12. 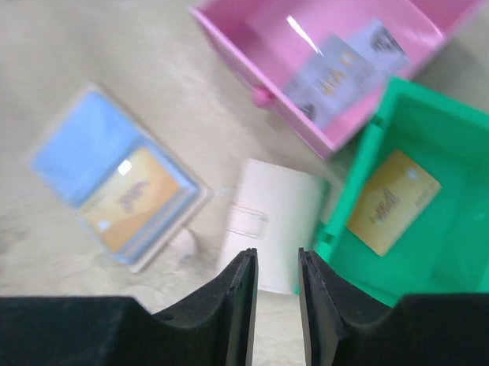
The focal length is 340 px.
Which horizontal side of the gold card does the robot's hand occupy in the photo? left
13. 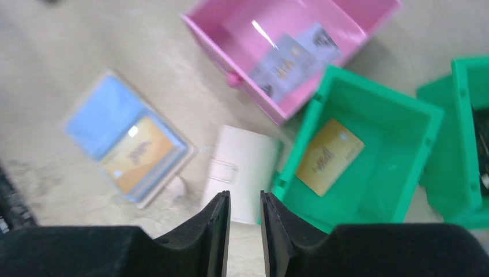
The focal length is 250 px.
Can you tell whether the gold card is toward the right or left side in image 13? right
